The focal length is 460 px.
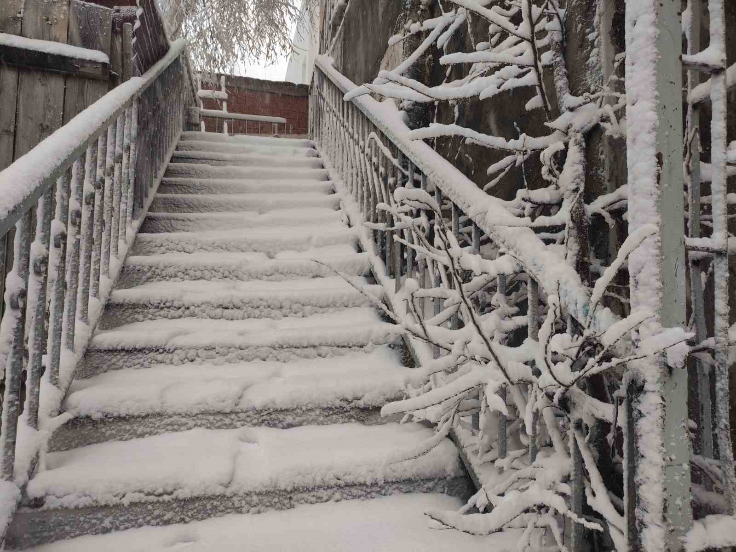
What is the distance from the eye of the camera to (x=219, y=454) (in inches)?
59.8

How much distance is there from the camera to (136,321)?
214 centimetres

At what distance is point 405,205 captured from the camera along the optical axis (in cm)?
182

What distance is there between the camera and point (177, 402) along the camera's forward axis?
1667mm

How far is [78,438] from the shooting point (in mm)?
1579

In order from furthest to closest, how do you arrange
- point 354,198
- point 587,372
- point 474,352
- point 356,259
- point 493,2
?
1. point 354,198
2. point 356,259
3. point 493,2
4. point 474,352
5. point 587,372

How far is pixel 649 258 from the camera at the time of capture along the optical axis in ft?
2.83

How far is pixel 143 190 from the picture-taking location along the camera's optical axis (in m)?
2.90

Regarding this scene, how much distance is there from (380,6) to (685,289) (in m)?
3.67

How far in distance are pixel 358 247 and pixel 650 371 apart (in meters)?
2.10

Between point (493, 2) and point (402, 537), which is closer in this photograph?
point (402, 537)

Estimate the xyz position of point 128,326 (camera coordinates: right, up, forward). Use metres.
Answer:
(-1.08, -0.23, 2.08)

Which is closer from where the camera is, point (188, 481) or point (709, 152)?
point (709, 152)

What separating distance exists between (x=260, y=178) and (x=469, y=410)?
9.39 ft

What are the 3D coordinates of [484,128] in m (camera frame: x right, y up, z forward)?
(0.54, 0.68, 2.14)

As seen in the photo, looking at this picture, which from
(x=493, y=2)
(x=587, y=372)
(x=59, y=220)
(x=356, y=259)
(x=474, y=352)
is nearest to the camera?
(x=587, y=372)

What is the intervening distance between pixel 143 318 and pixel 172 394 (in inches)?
24.2

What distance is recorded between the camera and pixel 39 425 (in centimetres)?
144

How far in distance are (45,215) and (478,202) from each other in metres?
1.36

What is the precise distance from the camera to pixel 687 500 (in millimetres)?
832

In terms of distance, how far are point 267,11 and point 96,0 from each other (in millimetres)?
4401

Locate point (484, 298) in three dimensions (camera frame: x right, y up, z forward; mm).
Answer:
(391, -77, 1559)

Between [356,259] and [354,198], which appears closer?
[356,259]
